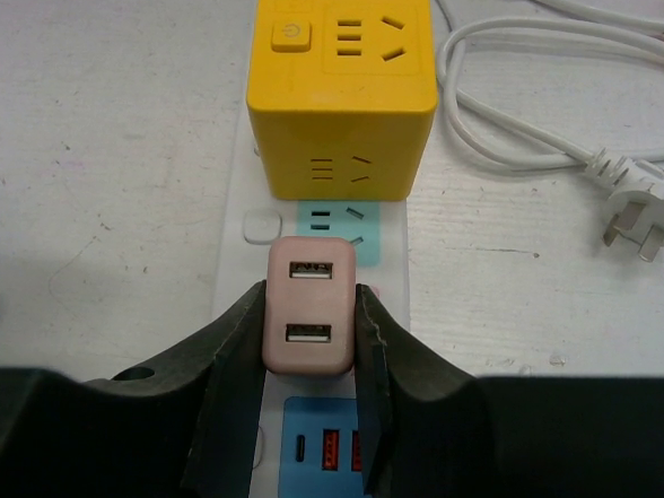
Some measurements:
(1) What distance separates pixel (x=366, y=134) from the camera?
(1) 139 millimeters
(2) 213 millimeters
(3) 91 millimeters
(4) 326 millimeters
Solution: 1
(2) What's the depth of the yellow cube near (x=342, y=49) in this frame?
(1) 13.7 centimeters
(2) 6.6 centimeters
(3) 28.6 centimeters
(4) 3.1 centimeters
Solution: 1
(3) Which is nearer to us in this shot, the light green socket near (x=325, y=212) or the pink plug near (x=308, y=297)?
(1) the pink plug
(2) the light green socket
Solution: 1
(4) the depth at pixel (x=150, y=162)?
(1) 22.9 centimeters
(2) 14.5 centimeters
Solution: 1
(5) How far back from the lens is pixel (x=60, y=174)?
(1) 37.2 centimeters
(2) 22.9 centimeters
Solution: 2
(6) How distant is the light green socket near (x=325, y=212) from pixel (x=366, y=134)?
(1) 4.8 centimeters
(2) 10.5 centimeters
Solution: 1
